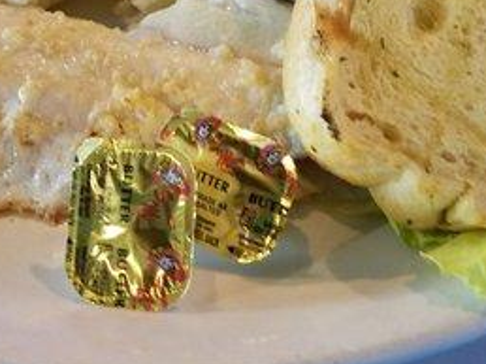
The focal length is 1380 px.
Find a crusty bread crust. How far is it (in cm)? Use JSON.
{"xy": [477, 14], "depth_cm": 39.5}
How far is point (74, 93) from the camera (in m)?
0.418
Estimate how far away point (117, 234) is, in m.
0.374
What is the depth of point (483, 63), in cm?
38.9
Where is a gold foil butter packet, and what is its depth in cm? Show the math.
Pixel: (130, 225)
Edges: (127, 142), (132, 308)
Span in pixels = √((132 - 127)² + (308 - 142)²) = 166 px
Actual span ≈ 4.5 cm
Depth = focal length × actual span / span in pixels = 1380 × 4.5 / 166 = 37.4 cm
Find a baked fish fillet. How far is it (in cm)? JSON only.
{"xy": [2, 99], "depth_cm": 42.2}
